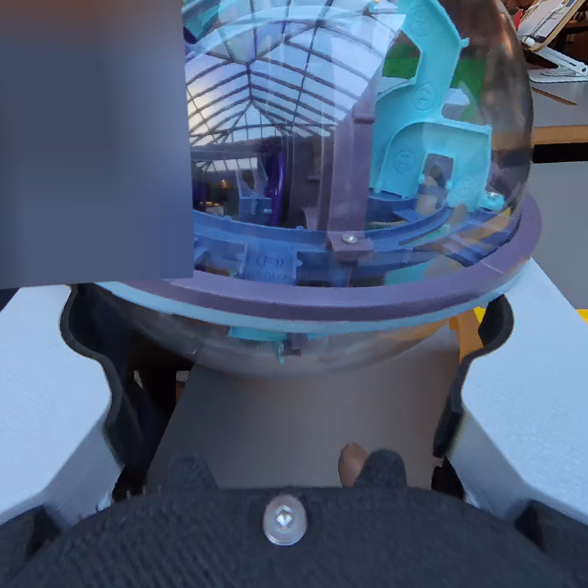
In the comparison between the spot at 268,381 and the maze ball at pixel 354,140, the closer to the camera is the maze ball at pixel 354,140.
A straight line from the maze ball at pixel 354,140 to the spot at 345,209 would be 1.6 cm long.
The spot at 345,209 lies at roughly 8.6 cm from the camera.
